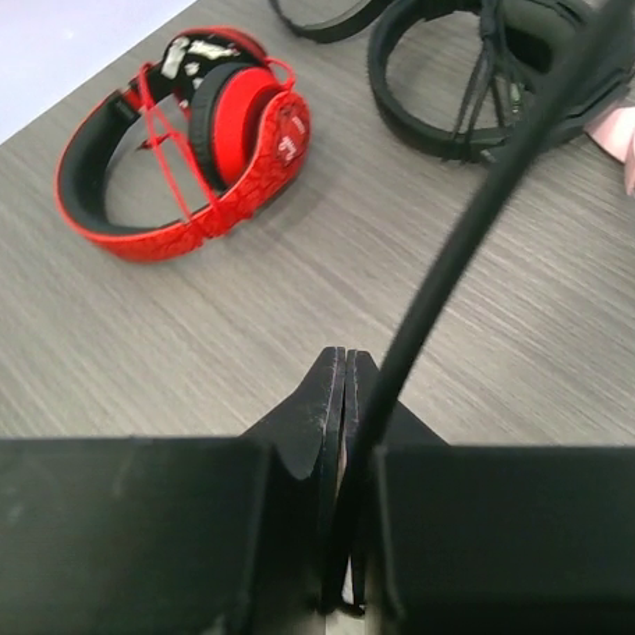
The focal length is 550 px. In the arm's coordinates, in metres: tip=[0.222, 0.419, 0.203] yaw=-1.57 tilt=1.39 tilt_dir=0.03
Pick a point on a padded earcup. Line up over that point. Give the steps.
Padded earcup: at (234, 92)
Going straight down, the gripper lands at: (395, 490)
Error right in the image ~ -0.088 m
Error up in the image ~ 0.228 m
Image right, in the arm's axes = (cos(yaw), sin(yaw)) = (cos(-1.57), sin(-1.57)) = (0.001, -1.000)
Image up, in the arm's axes = (-sin(yaw), cos(yaw)) = (1.000, 0.001)
Move = error right * image right + error up * image up = -0.088 * (0.001, -1.000) + 0.228 * (1.000, 0.001) = (0.228, 0.088) m
Goal = tip + move = (0.222, 0.419) + (0.228, 0.088) = (0.450, 0.507) m
Distance to move = sqrt(0.228**2 + 0.088**2) = 0.244 m
Already lined up (within 0.02 m)? 0.244 >= 0.02, so no
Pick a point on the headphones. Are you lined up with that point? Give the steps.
Headphones: at (244, 146)
Going straight down, the gripper lands at: (395, 490)
Error right in the image ~ -0.086 m
Error up in the image ~ 0.201 m
Image right, in the arm's axes = (cos(yaw), sin(yaw)) = (cos(-1.57), sin(-1.57)) = (0.001, -1.000)
Image up, in the arm's axes = (-sin(yaw), cos(yaw)) = (1.000, 0.001)
Move = error right * image right + error up * image up = -0.086 * (0.001, -1.000) + 0.201 * (1.000, 0.001) = (0.201, 0.086) m
Goal = tip + move = (0.222, 0.419) + (0.201, 0.086) = (0.423, 0.505) m
Distance to move = sqrt(0.201**2 + 0.086**2) = 0.219 m
Lined up (within 0.02 m)? 0.219 >= 0.02, so no
